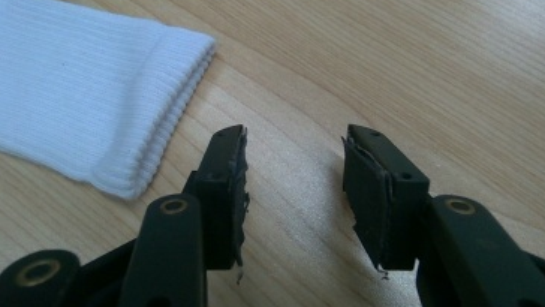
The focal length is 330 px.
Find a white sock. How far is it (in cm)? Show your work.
Position in the image: (75, 77)
Edge pixels: (26, 158), (80, 7)
Size in pixels = √((80 − 26)² + (158 − 7)²) = 160 px
Real size ≈ 7.0 cm
Depth = focal length × real size / size in pixels = 330 × 7.0 / 160 = 14.4 cm
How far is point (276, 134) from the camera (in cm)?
12.4
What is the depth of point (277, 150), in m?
0.122
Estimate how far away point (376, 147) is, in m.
0.082
